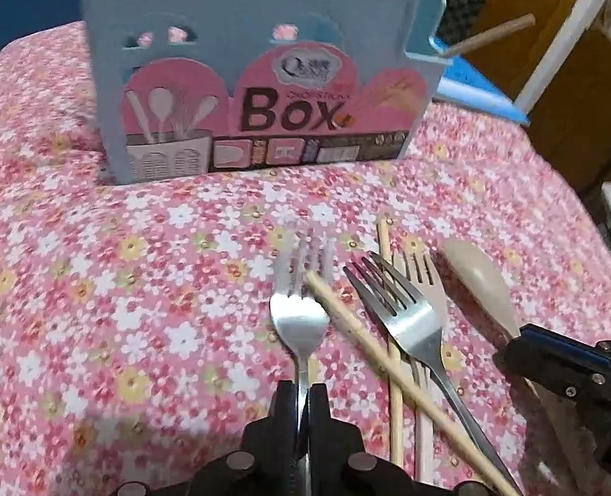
Need the farther of the point at 351,238 and the point at 443,440 from the camera.
[A] the point at 443,440
[B] the point at 351,238
B
Of the two, the point at 384,334 and the point at 358,101, which one is farther back?
[A] the point at 384,334
[B] the point at 358,101
B
Depth reading at the point at 568,475?
[A] 25.9 cm
[B] 11.8 cm
B
Depth of the point at 62,281 from the viewer?
[A] 3.8 cm
[B] 5.7 cm
[C] 8.6 cm
[D] 13.0 cm
D
Where along the depth axis is the point at 159,39, counting from the camera?
[A] 5.8 cm
[B] 11.9 cm
B
Length of the straight line joining the point at 384,334 and the point at 358,101?
[A] 4.3 cm
[B] 7.1 cm
[C] 11.8 cm
[D] 19.6 cm
C
